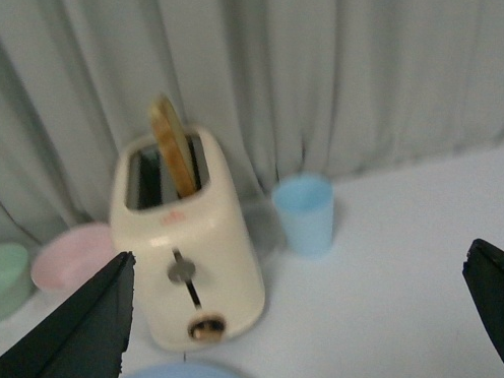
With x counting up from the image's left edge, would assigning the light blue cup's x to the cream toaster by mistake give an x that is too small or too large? too large
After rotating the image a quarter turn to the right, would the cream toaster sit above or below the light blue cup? above
